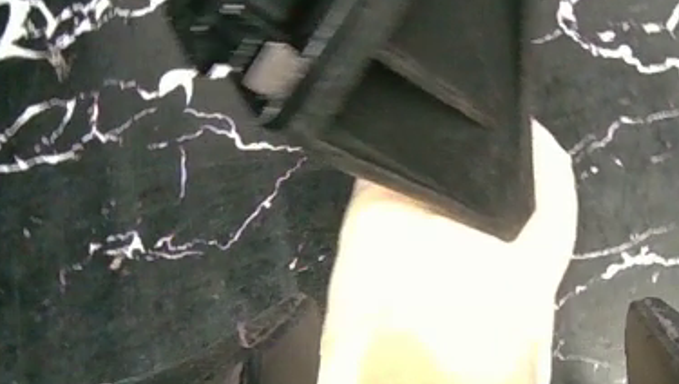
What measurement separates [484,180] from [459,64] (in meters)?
0.028

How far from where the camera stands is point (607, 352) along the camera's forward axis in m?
0.208

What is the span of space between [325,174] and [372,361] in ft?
0.286

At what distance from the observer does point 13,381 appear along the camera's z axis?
0.251 meters

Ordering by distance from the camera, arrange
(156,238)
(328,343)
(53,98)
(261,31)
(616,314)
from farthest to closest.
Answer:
1. (53,98)
2. (156,238)
3. (616,314)
4. (328,343)
5. (261,31)

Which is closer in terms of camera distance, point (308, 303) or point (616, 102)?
point (308, 303)

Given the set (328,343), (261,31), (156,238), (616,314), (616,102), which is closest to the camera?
(261,31)

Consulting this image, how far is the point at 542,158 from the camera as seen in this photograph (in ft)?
0.692

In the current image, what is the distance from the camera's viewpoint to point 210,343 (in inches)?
9.43

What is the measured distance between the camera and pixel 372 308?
0.176 m

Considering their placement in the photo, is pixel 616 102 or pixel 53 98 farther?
pixel 53 98

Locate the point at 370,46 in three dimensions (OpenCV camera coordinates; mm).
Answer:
(6, -27, 147)

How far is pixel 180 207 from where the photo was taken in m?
0.257

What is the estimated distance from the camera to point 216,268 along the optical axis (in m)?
0.247

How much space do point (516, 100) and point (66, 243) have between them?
0.152 metres

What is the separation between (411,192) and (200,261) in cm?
9.5

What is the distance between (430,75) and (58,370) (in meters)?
0.150

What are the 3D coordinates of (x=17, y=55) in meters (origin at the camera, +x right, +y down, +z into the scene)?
(-0.104, -0.045, 0.292)

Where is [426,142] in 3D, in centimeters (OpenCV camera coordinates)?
(1.9, -1.1, 17.2)

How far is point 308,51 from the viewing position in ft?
0.479

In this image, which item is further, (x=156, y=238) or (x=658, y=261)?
(x=156, y=238)

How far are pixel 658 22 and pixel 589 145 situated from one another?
4.8 centimetres

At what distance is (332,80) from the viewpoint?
0.484ft
